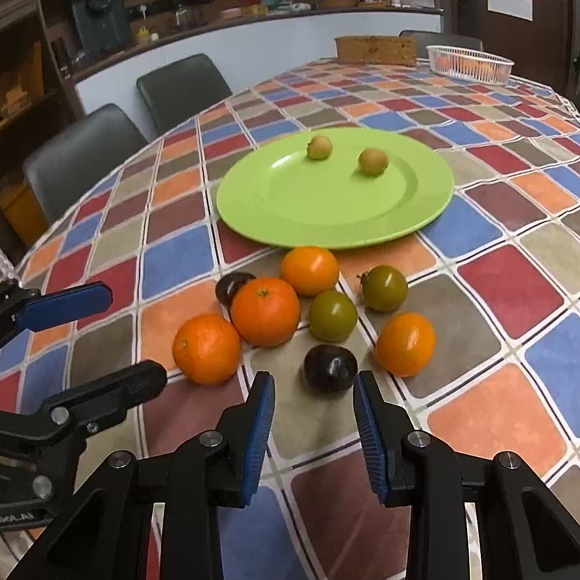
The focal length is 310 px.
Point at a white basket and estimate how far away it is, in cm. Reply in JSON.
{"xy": [448, 60], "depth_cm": 62.0}
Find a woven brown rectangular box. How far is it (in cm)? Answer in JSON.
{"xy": [353, 48], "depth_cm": 76.0}
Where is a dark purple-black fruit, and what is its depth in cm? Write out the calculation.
Position in the image: (330, 366)
Edge pixels: (325, 392), (334, 345)
Span in pixels = √((334 − 325)² + (392 − 345)²) = 48 px
Real span ≈ 2.4 cm
Distance from the camera = focal length × real span ÷ span in pixels = 310 × 2.4 ÷ 48 = 15.5 cm
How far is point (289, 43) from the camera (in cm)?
144.0
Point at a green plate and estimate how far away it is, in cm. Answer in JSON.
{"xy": [279, 197], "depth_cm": 28.2}
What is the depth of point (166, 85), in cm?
85.4
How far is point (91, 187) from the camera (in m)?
0.684
